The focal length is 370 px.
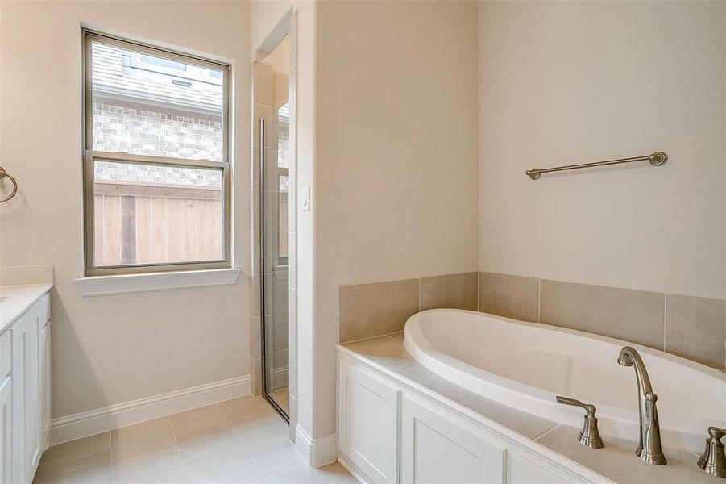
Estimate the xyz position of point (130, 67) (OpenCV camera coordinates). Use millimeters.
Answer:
(-1370, -1026, 2180)

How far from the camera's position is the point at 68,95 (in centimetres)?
193

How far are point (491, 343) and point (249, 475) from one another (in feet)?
4.38

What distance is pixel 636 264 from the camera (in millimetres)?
1646

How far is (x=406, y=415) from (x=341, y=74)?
4.94ft

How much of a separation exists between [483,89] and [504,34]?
31 cm

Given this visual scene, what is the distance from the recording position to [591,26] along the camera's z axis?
1.76 metres

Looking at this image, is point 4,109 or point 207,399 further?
point 207,399

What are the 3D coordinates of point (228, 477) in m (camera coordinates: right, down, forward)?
(-0.61, 1.08, 1.69)

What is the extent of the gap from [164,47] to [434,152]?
5.76 ft

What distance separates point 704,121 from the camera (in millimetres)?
1429

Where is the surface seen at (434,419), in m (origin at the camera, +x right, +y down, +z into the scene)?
(0.24, 0.60, 1.25)

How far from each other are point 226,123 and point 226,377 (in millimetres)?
1690

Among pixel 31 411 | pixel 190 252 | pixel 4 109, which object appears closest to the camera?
pixel 31 411

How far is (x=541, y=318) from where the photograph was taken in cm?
202

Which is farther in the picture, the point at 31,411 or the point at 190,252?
the point at 190,252

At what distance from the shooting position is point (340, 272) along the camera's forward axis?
1785 mm

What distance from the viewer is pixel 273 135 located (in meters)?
2.38

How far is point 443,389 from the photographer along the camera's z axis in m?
1.28

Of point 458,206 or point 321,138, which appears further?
point 458,206

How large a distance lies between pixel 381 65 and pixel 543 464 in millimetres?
1777

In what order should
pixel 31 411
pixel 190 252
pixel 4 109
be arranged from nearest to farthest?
pixel 31 411, pixel 4 109, pixel 190 252

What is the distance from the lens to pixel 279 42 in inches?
91.1
